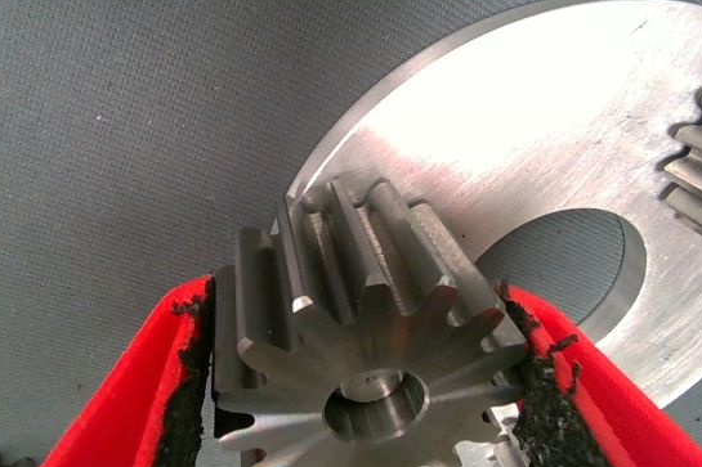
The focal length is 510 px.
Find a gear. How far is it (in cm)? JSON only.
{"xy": [367, 346], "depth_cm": 7.2}
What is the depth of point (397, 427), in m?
0.082
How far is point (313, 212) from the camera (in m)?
0.090
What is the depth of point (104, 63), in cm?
8.8
